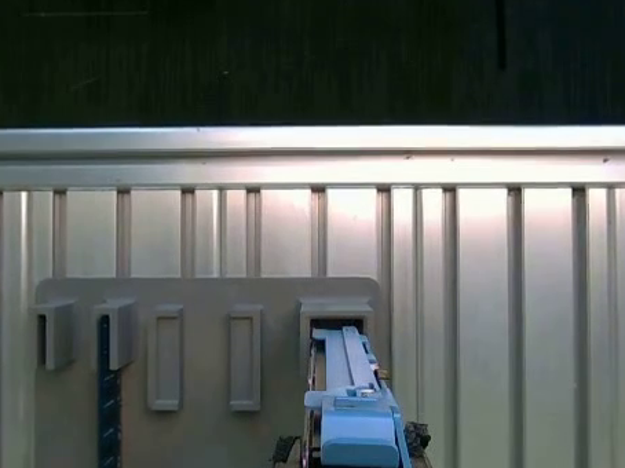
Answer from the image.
Q: So how far away from us is the blue bracket at (357, 448) in this picture? Tell me briefly.
A: 12.3 centimetres or so.
Q: How far is pixel (479, 366) from me, looking through this camera? Tell me briefly.
A: It's 33.1 centimetres away.
Q: How much distance separates the camera from pixel (127, 97)? Tell me briefly.
A: I'd say 115.1 centimetres.
Q: How much farther from the camera is pixel (226, 124) than pixel (366, 214)? Tell me briefly.
A: Approximately 82.4 centimetres.
Q: How far off is pixel (599, 428) from whoever took this picture? Tell me briefly.
A: About 33.0 centimetres from the camera.
Q: Please report the distance between the lens and pixel (271, 229). Tell me briefly.
A: That's 33.2 centimetres.
Q: What is the depth value of pixel (55, 200)? Tell me briefly.
A: 33.5 centimetres, roughly.
